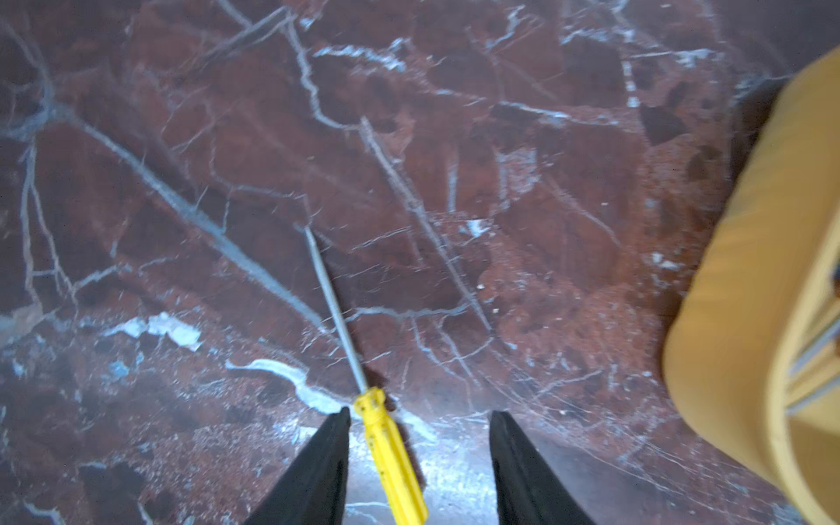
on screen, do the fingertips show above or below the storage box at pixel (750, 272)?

Below

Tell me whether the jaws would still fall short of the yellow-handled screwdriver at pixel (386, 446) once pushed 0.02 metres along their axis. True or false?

True

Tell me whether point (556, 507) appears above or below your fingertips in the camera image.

Below

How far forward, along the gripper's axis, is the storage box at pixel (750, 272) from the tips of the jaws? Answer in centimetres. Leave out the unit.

5.4

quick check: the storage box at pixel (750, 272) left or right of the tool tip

right

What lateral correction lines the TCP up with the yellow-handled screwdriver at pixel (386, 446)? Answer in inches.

left by 0.6

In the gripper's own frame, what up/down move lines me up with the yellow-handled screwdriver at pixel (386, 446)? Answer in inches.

down by 2.3

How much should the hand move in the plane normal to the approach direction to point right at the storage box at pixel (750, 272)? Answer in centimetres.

right by 15.0, then up by 2.4

